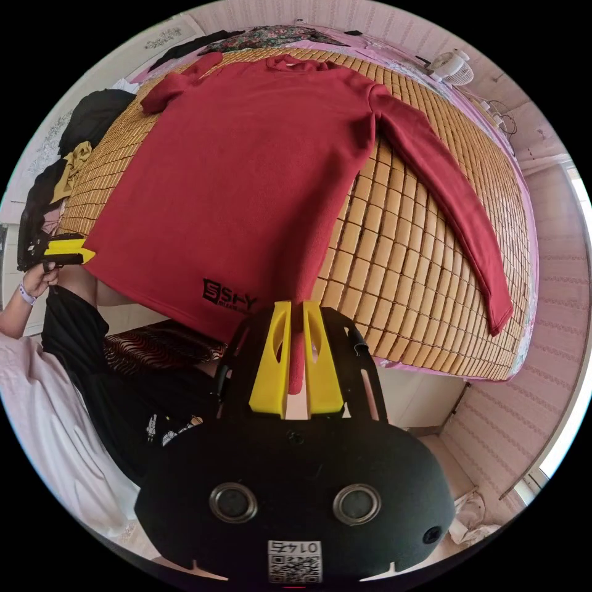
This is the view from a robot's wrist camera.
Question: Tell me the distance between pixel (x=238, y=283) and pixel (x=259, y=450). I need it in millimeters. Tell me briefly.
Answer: Looks like 158 millimeters.

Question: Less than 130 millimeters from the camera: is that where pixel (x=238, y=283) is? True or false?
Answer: False.

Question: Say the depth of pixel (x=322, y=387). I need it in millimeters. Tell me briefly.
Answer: About 65 millimeters from the camera.

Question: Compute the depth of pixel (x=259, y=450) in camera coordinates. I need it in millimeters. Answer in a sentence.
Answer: Pixel (x=259, y=450) sits about 40 millimeters away.

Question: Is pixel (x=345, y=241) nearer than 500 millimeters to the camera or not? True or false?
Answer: True.

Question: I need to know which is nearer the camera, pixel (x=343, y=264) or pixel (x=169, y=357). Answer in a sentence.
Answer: It looks like pixel (x=343, y=264) is nearer.

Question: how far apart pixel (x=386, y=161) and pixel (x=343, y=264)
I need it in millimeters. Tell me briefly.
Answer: Looks like 178 millimeters.

